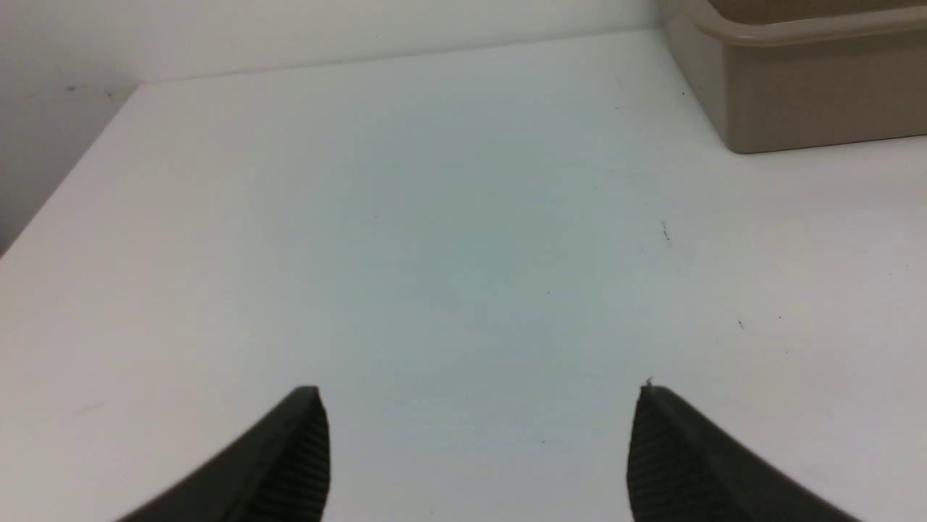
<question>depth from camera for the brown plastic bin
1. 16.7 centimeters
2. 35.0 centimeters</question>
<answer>2.</answer>
